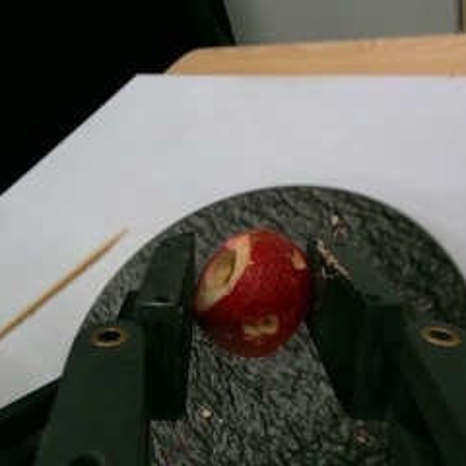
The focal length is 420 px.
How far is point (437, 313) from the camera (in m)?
0.18
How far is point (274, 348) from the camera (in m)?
0.09
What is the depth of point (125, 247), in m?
0.33
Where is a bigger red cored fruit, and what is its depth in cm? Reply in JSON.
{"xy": [253, 290], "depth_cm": 8.8}
